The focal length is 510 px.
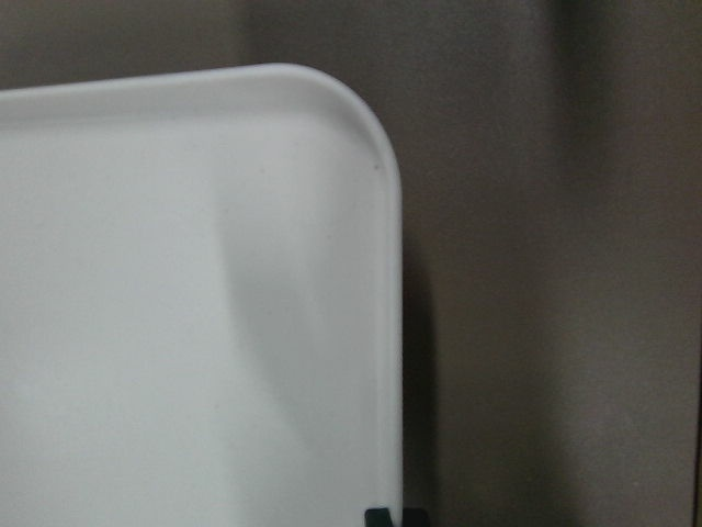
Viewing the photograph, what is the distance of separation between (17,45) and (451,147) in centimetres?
22.0

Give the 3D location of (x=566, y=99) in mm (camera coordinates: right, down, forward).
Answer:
(82, -62, 193)

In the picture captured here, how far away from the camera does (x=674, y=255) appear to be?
0.635 ft

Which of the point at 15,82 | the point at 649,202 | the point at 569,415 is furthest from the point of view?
the point at 15,82

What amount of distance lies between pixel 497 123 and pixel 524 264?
2.27 inches

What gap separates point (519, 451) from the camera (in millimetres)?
223

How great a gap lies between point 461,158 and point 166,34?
14.4 centimetres

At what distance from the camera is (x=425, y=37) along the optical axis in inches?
7.97

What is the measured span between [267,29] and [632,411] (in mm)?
221

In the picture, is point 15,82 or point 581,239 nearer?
point 581,239

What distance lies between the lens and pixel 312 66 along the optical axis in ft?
0.711

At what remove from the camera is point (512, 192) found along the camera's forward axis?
20.4 cm

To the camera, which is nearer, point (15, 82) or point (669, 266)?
point (669, 266)

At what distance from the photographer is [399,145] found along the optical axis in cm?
21.2

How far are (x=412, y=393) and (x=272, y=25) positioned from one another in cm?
17.2

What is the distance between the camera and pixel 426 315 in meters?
0.222

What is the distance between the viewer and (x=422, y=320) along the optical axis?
22.3 cm

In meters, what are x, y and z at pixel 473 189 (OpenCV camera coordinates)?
(0.050, -0.030, 0.208)

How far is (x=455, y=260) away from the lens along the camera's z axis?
0.706ft

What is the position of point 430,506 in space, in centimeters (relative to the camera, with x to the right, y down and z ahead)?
(3.7, 11.5, 23.8)

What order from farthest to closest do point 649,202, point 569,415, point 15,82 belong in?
point 15,82, point 569,415, point 649,202

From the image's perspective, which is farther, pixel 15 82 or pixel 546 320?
pixel 15 82
